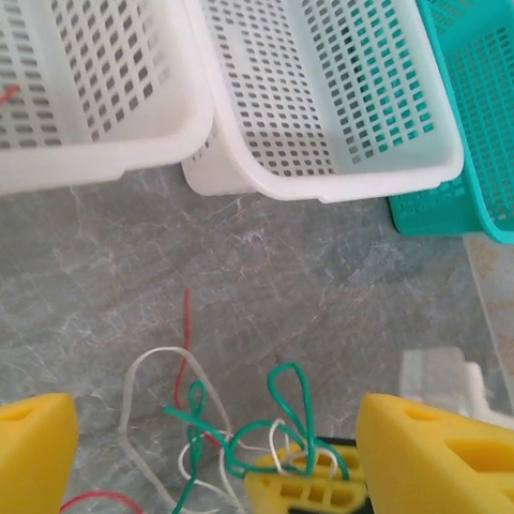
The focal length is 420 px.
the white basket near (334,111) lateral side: Right.
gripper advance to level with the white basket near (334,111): 38.4 centimeters.
